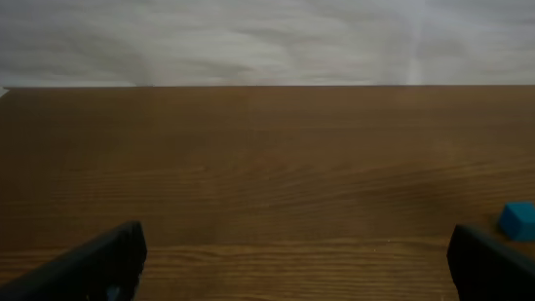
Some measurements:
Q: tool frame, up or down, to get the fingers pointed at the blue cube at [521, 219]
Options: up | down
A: down
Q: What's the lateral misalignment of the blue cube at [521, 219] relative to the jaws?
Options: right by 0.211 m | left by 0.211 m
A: right by 0.211 m
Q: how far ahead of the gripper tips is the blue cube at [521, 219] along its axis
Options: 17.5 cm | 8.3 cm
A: 17.5 cm
